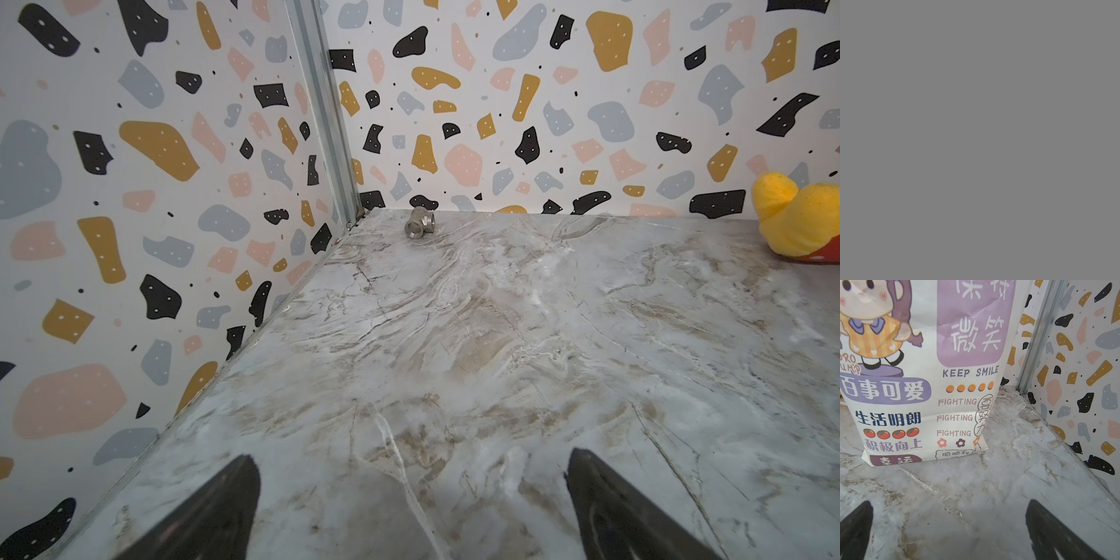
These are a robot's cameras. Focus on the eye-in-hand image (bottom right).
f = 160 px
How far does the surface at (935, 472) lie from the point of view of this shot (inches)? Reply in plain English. Along the camera's viewing axis, the surface at (935, 472) is 8.8 inches out.
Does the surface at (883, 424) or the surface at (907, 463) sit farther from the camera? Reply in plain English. In this photo, of the surface at (883, 424) and the surface at (907, 463), the more distant one is the surface at (907, 463).
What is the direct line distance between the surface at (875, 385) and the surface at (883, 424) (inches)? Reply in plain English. The surface at (875, 385) and the surface at (883, 424) are 1.8 inches apart.
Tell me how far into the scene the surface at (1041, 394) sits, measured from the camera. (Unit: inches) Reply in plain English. The estimated depth of the surface at (1041, 394) from the camera is 19.6 inches.
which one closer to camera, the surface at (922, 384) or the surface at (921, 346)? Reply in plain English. When the surface at (922, 384) and the surface at (921, 346) are compared by distance to the camera, the closer is the surface at (921, 346).
